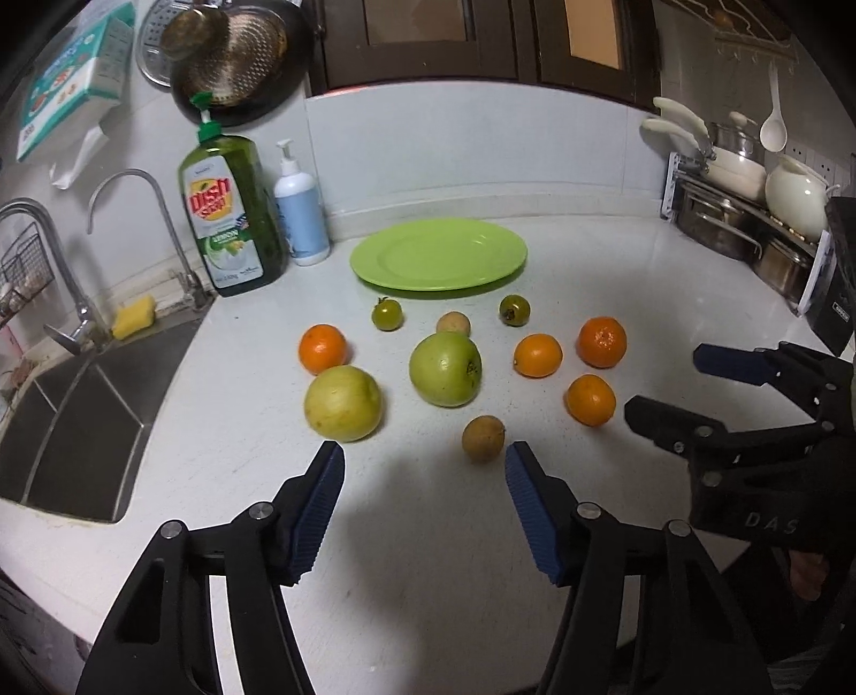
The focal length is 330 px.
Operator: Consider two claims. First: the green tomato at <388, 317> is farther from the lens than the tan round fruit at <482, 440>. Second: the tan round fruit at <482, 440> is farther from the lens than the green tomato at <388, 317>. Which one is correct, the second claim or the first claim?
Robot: The first claim.
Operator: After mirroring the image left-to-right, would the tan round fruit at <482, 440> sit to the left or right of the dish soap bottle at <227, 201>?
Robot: Left.
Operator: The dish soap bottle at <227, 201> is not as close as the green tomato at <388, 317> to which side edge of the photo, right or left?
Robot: Right.
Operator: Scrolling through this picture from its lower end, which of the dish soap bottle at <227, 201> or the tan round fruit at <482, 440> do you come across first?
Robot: The tan round fruit.
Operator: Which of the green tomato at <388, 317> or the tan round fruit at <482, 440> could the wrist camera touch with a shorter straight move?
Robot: The tan round fruit.
